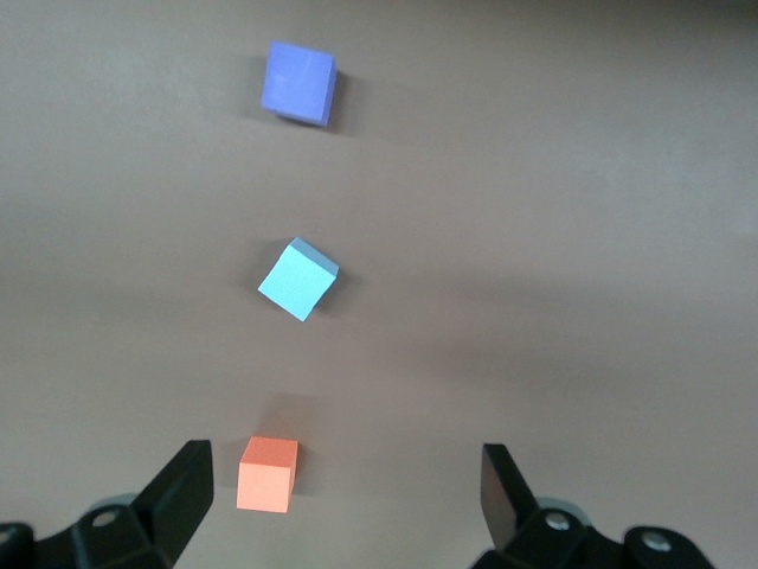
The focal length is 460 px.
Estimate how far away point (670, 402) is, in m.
0.599
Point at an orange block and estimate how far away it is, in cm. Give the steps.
Location: (267, 465)
Edge pixels: (262, 509), (270, 439)
Span in pixels = √((270 - 262)² + (509 - 439)²) = 70 px
Actual span ≈ 8.2 cm
Distance from the camera = focal length × actual span / span in pixels = 460 × 8.2 / 70 = 53.9 cm
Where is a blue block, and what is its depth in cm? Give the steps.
Location: (301, 74)
Edge pixels: (292, 118), (306, 48)
Span in pixels = √((306 - 292)² + (118 - 48)²) = 71 px
Actual span ≈ 6.5 cm
Distance from the camera = focal length × actual span / span in pixels = 460 × 6.5 / 71 = 42.1 cm
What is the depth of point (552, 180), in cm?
52.8
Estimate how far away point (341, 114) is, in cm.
50.3
